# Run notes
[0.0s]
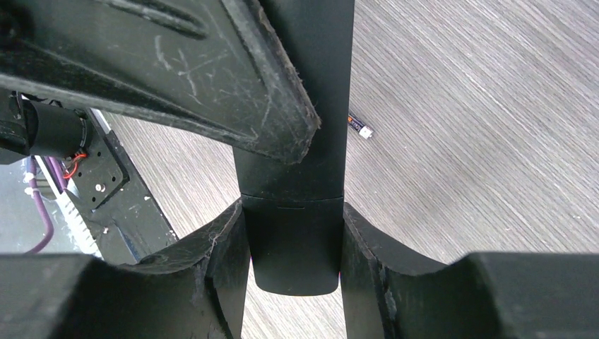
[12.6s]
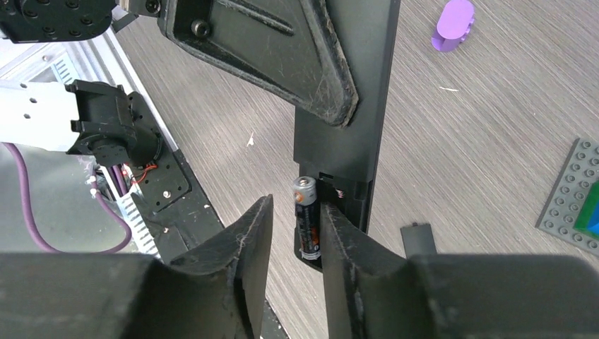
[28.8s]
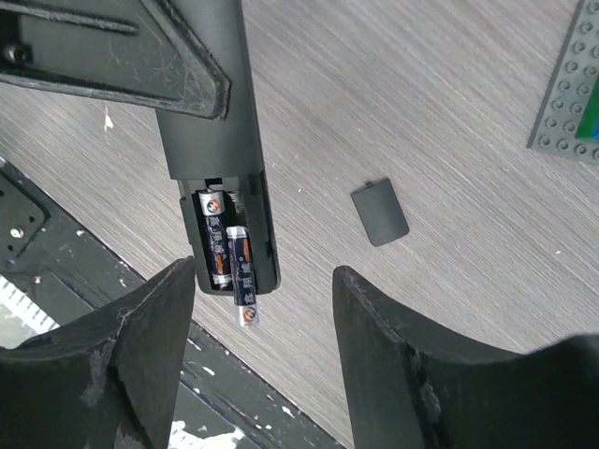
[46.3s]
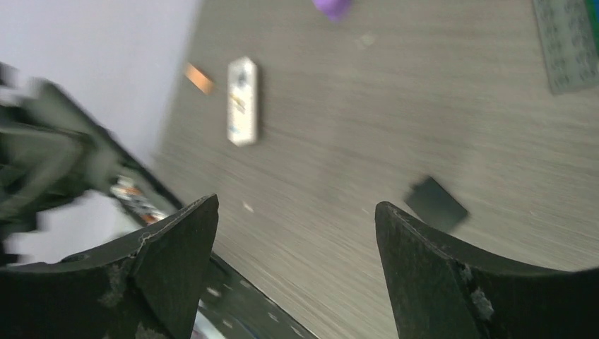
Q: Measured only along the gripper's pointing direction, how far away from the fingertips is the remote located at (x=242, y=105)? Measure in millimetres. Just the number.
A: 301
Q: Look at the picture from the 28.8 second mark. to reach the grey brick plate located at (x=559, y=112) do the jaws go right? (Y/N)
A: Y
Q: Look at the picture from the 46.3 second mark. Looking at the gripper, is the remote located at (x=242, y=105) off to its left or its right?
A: left
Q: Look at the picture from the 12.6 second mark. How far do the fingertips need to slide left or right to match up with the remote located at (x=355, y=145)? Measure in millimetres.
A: 24 to the right
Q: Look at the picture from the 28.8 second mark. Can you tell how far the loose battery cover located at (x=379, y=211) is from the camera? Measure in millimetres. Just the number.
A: 380
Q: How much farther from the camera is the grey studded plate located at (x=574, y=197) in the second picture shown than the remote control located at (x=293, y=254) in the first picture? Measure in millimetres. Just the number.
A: 243
